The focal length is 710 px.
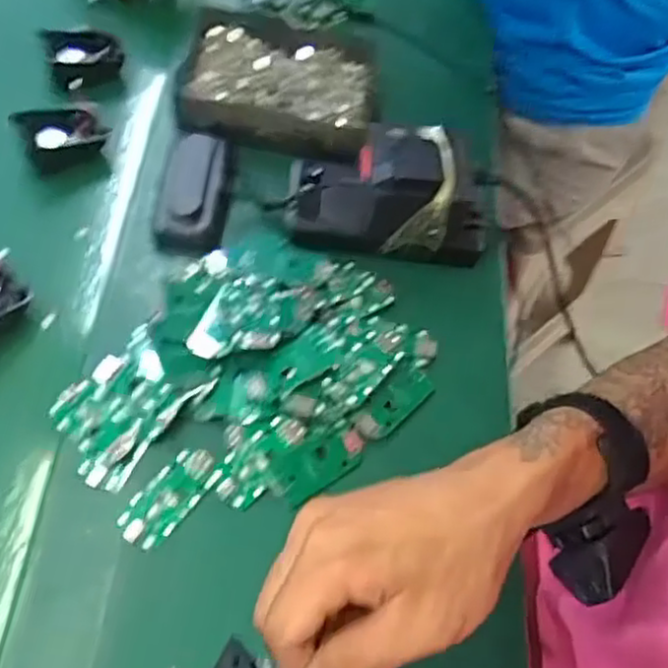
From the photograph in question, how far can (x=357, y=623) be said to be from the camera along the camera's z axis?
282 millimetres

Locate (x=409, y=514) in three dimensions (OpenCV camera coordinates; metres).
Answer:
(0.030, 0.072, 0.285)

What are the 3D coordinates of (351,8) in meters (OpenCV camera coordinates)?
(0.017, -0.315, 0.691)

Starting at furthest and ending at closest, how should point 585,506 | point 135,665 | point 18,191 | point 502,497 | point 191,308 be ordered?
point 18,191
point 191,308
point 135,665
point 585,506
point 502,497

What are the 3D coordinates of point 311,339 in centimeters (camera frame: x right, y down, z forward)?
(-1.5, 0.4, 48.6)

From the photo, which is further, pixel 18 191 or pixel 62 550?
pixel 18 191

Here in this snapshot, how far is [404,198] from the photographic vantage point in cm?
50.3

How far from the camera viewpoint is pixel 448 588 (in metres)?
0.28

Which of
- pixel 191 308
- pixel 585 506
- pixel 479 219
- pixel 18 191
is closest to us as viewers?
pixel 585 506

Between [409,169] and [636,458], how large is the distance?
246 mm

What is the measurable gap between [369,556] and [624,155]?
73.4cm

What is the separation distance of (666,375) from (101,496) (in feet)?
1.11

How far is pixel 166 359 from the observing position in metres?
0.47

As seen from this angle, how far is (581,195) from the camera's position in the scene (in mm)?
876

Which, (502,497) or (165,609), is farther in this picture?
(165,609)

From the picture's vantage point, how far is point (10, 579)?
413 mm

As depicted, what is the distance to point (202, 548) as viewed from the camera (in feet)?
1.42

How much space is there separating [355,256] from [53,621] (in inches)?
12.40

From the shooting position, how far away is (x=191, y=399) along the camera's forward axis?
467mm

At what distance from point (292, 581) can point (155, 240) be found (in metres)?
0.33

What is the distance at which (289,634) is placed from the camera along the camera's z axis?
10.92 inches

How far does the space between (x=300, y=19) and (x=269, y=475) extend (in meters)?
0.47

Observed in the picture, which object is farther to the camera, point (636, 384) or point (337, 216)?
point (337, 216)
